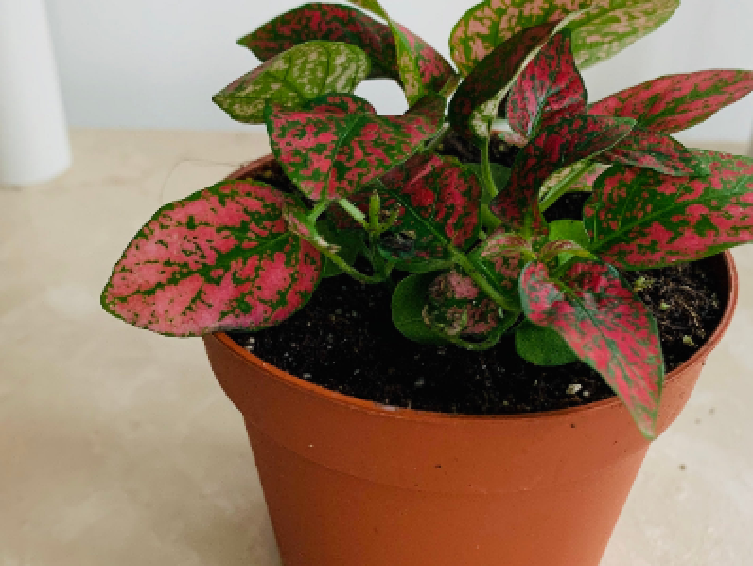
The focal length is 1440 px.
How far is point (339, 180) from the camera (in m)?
0.293
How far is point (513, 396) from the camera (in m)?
0.340
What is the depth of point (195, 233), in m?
0.322
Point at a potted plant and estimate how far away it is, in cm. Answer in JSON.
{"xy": [455, 303], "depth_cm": 32.1}
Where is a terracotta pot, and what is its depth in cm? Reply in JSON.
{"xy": [439, 510], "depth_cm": 35.1}
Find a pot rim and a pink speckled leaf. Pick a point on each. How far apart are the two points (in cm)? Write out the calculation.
Pot rim: pixel (470, 417), depth ≈ 32.3 cm
Pink speckled leaf: pixel (693, 209), depth ≈ 31.9 cm
Gap in the image plane ≈ 6.8 cm
Depth gap = 32.3 - 31.9 = 0.4 cm
Total distance = √(gap in the image plane² + depth gap²) = √(6.8² + 0.4²) = 6.8 cm
